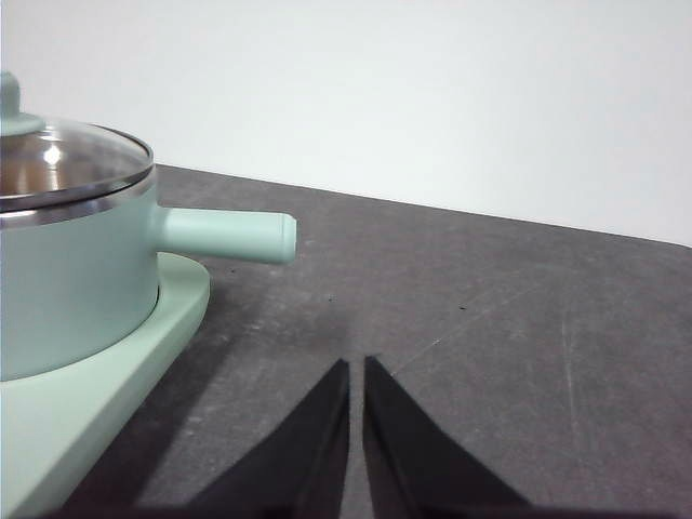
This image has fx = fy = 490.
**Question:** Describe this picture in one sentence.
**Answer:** A pale green pot with a clear lid and a side handle sits on a matching base at the left of a dark grey surface, with a white background behind and dark gripper fingers at the bottom.

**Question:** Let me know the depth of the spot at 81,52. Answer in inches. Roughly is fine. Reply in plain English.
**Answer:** In camera coordinates, the spot at 81,52 has a depth of 28 inches.

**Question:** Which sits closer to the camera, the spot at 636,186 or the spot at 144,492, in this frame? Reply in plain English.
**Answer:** Of the spot at 144,492 and the spot at 636,186, the one nearer the lens is the spot at 144,492.

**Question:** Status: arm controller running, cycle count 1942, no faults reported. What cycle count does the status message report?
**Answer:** 1942 cycles

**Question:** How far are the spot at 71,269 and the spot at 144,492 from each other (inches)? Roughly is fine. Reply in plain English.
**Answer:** The segment joining the spot at 71,269 and the spot at 144,492 has a length of 5 inches.

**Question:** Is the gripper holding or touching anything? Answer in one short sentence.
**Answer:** No, the gripper does not appear to be holding or touching anything.

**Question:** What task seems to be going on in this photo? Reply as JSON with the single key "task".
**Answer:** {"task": "unclear, possibly approaching or moving away from a lidded pot"}

